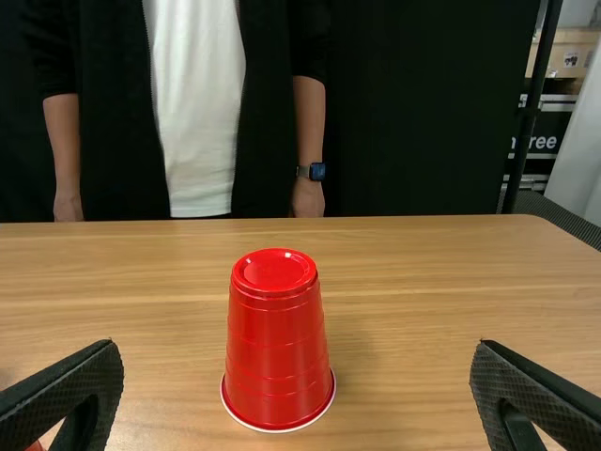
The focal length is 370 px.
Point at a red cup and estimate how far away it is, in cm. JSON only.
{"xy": [278, 384], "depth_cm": 26.3}
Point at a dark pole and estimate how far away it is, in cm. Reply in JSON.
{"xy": [537, 94], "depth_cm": 93.2}
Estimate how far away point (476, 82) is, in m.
0.760
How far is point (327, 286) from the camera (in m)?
0.449
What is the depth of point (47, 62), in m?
0.675
